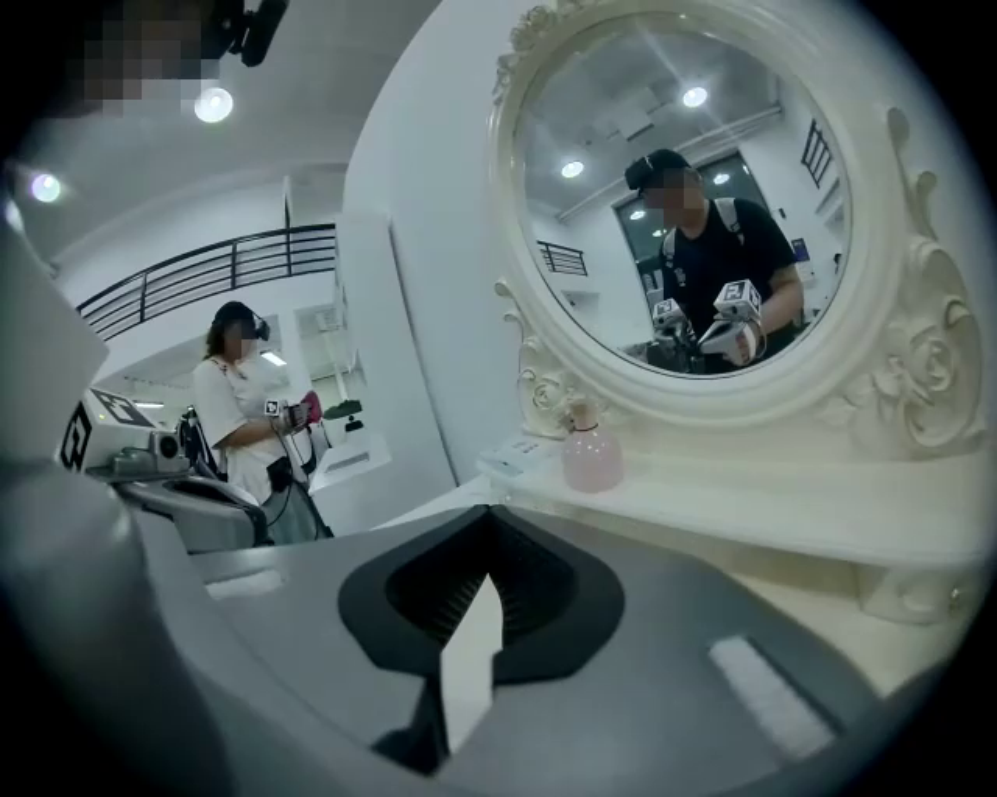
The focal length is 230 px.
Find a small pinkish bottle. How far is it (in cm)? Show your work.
Position in the image: (589, 455)
Edges: (564, 446), (619, 446)
Apparent size = 619 - 564 = 55 px
Real size ≈ 6.6 cm
Distance from the camera = focal length * real size / apparent size = 230 * 6.6 / 55 = 27.6 cm
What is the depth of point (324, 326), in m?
2.78
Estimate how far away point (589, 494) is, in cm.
25.7
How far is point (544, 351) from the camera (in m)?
0.39
